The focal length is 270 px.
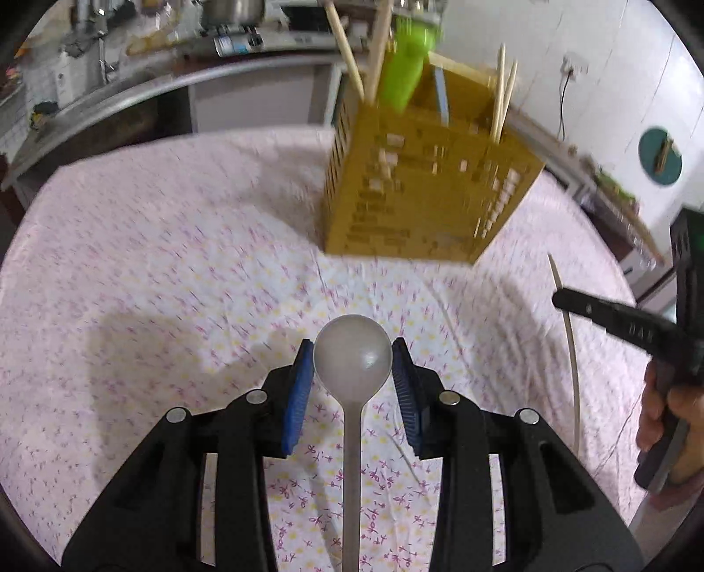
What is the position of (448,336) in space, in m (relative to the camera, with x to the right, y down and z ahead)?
(0.074, 0.042, 0.197)

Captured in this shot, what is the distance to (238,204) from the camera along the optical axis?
220mm

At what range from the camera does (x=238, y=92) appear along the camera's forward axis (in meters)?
0.678

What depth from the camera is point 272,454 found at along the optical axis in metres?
0.065

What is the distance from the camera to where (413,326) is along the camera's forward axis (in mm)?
195

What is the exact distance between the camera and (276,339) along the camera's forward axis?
0.548 ft

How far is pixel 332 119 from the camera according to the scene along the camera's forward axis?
1.066 m

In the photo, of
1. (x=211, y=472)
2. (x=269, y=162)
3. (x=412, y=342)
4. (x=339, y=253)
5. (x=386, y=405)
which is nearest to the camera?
(x=211, y=472)

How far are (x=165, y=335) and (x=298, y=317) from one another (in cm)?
9.4

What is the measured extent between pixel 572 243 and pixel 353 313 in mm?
414

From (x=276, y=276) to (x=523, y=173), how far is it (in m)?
0.197

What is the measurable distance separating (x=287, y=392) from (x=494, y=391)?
0.169 m

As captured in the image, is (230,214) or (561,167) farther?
(561,167)

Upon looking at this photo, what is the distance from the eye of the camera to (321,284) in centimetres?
19.8

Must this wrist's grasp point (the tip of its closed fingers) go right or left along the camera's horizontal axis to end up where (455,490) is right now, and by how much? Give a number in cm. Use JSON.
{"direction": "right", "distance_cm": 2.4}

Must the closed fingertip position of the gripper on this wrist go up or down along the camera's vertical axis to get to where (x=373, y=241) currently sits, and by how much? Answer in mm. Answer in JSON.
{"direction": "up", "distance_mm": 64}

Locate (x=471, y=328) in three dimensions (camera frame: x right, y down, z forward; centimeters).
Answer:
(9.9, 3.9, 20.6)

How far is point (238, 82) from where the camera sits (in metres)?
0.646

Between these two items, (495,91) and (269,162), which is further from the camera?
(269,162)

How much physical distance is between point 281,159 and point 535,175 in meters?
0.250

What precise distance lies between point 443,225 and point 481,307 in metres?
0.083

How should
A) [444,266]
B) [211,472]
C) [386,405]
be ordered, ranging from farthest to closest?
[444,266] → [386,405] → [211,472]

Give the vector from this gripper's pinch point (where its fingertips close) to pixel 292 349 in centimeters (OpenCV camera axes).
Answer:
(-3.7, 0.8, 3.5)

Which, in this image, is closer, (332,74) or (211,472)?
(211,472)

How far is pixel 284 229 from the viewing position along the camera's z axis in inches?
8.53

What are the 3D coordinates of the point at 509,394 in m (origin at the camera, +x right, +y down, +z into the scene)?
(0.127, 0.091, 0.178)

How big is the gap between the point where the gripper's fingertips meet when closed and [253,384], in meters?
0.066
